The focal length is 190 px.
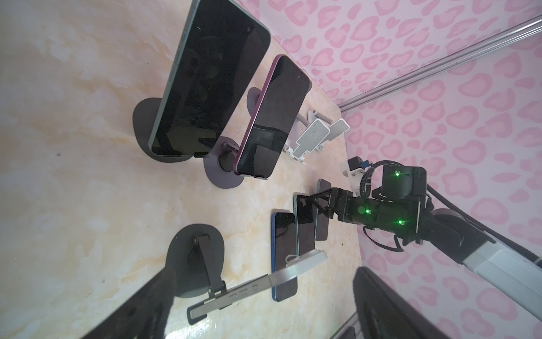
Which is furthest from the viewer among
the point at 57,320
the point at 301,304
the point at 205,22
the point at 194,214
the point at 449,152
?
the point at 449,152

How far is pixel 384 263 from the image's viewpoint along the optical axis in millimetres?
695

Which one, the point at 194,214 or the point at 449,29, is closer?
the point at 194,214

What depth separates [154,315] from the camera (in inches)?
2.99

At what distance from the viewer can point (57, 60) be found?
0.186 m

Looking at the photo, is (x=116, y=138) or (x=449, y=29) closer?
(x=116, y=138)

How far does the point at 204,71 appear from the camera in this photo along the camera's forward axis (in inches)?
6.16

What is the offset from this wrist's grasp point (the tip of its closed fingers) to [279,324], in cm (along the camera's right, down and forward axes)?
(2.8, 20.5, 24.1)

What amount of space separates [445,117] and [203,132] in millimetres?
820

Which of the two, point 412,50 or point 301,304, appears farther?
point 412,50

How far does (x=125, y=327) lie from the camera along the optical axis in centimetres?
6.0

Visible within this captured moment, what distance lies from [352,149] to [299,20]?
1.730 ft

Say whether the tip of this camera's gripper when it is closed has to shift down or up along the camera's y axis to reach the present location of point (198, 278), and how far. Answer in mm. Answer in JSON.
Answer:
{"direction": "down", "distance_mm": 81}

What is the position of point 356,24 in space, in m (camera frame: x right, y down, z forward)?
(0.259, -0.379, 0.528)

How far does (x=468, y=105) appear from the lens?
0.608 m

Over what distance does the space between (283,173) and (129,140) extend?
0.295 metres

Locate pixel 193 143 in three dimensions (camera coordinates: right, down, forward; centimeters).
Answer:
(-7.9, -2.7, 21.2)

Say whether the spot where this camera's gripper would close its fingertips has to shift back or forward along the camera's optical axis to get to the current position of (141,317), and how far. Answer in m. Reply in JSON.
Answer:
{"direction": "back", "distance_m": 0.027}

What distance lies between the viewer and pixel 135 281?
0.652 ft

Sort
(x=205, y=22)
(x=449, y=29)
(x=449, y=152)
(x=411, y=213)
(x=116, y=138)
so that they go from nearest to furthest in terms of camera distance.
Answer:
(x=205, y=22) < (x=116, y=138) < (x=411, y=213) < (x=449, y=29) < (x=449, y=152)

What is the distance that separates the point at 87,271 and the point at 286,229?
11.75 inches

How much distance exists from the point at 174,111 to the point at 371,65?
2.404ft

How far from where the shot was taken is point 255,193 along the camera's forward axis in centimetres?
35.3

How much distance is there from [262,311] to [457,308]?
0.654 metres

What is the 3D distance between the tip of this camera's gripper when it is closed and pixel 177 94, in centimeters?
14.6

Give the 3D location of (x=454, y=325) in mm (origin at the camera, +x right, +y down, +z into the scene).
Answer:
(567, 433, 563)

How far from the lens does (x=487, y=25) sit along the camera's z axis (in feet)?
1.784
